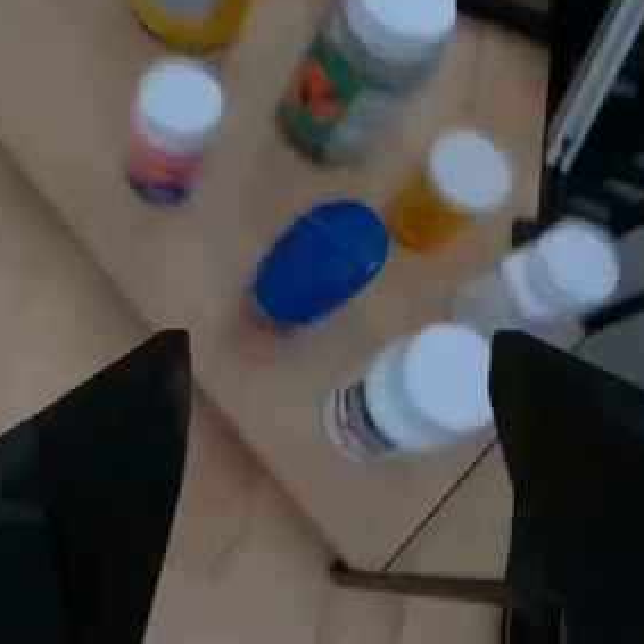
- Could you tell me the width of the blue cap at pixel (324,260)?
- Roughly 3.7cm.
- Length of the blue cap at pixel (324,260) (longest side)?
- Roughly 6.3cm.
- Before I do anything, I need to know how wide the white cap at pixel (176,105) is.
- Roughly 3.7cm.
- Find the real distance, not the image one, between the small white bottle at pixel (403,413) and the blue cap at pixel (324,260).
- Roughly 7.2cm.
